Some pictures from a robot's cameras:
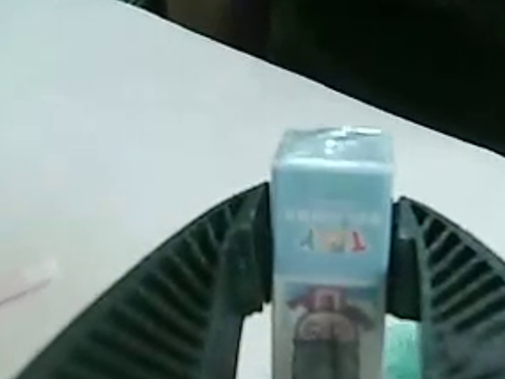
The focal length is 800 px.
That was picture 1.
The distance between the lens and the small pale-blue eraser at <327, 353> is 14 centimeters.
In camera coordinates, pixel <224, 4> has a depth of 121 centimeters.
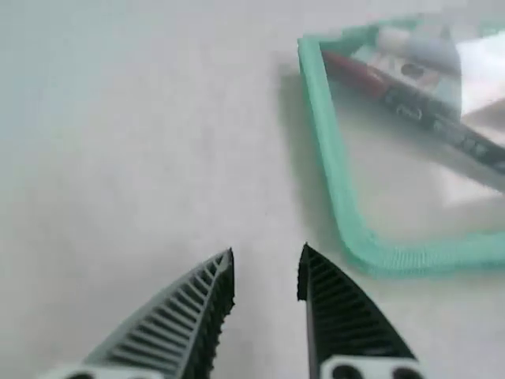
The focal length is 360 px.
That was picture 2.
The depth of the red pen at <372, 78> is 23 centimeters.
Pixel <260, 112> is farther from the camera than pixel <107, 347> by 14 centimeters.
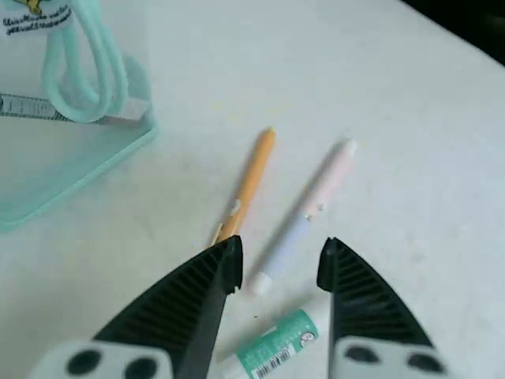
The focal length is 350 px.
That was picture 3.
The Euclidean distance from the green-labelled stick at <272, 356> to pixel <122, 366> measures 15 centimeters.
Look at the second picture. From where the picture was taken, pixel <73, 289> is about 20 centimeters away.
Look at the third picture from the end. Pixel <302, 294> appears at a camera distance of 14 centimeters.
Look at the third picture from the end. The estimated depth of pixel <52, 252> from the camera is 40 centimeters.
